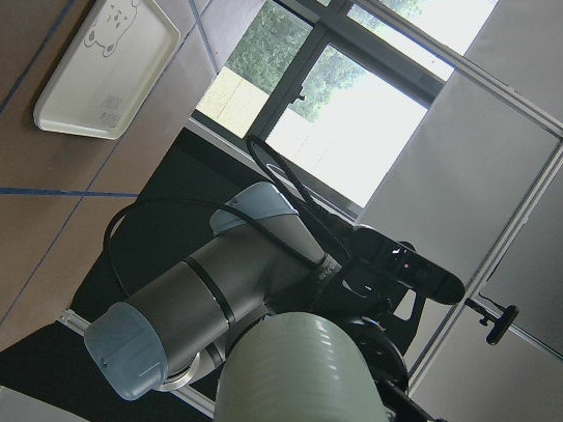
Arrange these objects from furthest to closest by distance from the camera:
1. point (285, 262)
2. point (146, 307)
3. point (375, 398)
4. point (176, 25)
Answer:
point (176, 25), point (285, 262), point (146, 307), point (375, 398)

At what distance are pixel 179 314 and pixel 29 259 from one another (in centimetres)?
57.5

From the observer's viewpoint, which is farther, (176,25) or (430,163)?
(430,163)

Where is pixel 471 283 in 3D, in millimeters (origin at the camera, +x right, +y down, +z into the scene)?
(516, 198, 1329)

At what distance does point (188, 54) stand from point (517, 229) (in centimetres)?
96.4

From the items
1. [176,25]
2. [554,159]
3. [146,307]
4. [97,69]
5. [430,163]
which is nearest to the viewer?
[146,307]

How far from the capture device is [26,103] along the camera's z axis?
0.55 meters

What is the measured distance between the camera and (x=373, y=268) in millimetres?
387

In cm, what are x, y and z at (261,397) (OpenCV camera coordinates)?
(-0.6, 5.4, 14.0)

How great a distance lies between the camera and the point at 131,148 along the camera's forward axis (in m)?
1.01

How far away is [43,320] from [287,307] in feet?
3.14

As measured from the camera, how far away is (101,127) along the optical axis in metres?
0.79

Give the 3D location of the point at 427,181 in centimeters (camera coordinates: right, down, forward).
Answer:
(76.3, -15.2, 254.0)

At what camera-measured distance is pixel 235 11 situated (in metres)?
1.12

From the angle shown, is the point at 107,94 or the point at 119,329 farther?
the point at 107,94

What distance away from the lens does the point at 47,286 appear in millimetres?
1040

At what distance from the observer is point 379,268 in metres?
0.38

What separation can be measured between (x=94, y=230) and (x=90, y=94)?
1.667 ft

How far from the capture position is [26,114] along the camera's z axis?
0.57m

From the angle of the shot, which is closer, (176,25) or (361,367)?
(361,367)

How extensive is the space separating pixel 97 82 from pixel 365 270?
0.50m

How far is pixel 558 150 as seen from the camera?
52.34 inches

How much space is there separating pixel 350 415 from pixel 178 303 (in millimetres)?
297
